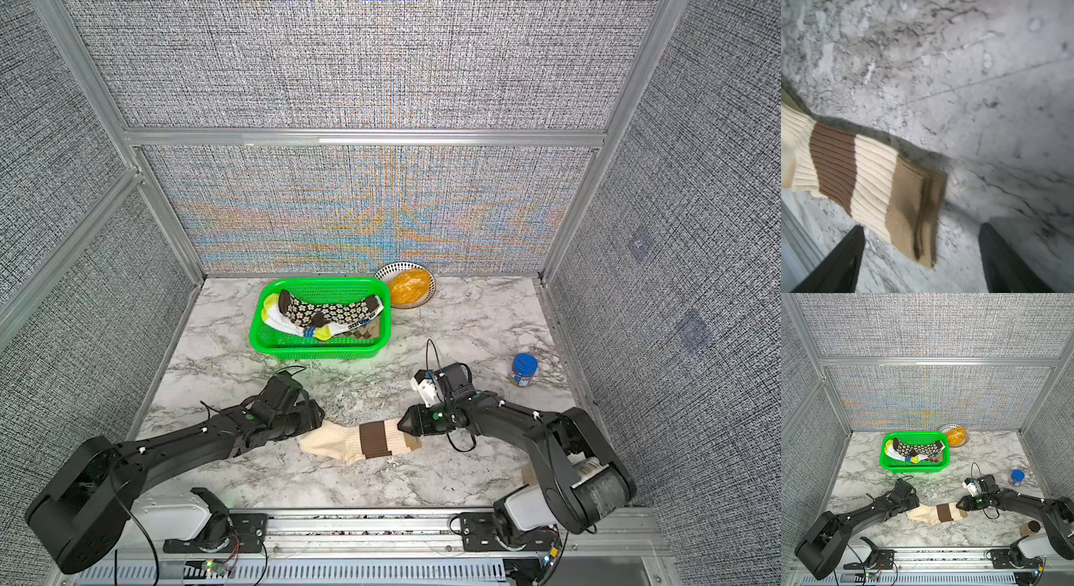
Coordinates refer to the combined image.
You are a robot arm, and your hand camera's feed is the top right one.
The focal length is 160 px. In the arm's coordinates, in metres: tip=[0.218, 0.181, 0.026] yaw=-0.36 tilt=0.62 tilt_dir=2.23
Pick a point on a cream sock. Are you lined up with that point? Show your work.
Cream sock: pixel (871, 165)
Going straight down, the gripper lands at: (935, 221)
Offset right in the image ≈ -0.053 m
Offset up in the image ≈ 0.029 m
Image right, in the arm's axes = (cos(yaw), sin(yaw)) = (cos(-0.36), sin(-0.36)) = (0.936, -0.352)
Image up, in the arm's axes = (-sin(yaw), cos(yaw)) = (0.352, 0.936)
Move = offset right * image right + offset up * image up = -0.053 * (0.936, -0.352) + 0.029 * (0.352, 0.936) = (-0.039, 0.046) m
Target = tip + move = (0.218, 0.181) + (-0.039, 0.046) = (0.179, 0.227) m
Distance to move = sqrt((-0.039)^2 + 0.046^2) = 0.060 m
Lined up (within 0.02 m)? 0.060 >= 0.02, so no
